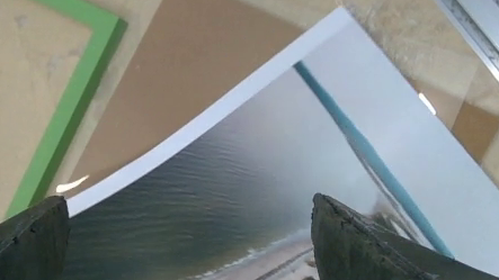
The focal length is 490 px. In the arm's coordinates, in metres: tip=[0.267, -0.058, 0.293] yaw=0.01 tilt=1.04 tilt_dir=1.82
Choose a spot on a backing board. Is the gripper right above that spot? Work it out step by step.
Backing board: at (192, 60)
Where the gripper would land: (318, 208)
Error right in the image ~ -0.108 m
Error up in the image ~ 0.136 m
Image right, in the arm's axes = (cos(yaw), sin(yaw)) = (cos(0.01), sin(0.01)) = (1.000, 0.010)
Image up, in the arm's axes = (-sin(yaw), cos(yaw)) = (-0.010, 1.000)
Move = error right * image right + error up * image up = -0.108 * (1.000, 0.010) + 0.136 * (-0.010, 1.000) = (-0.109, 0.135) m
Goal = tip + move = (0.267, -0.058) + (-0.109, 0.135) = (0.158, 0.077) m
Length of the move = sqrt((-0.109)**2 + 0.135**2) = 0.174 m
Lined up (within 0.02 m)? 0.174 >= 0.02, so no
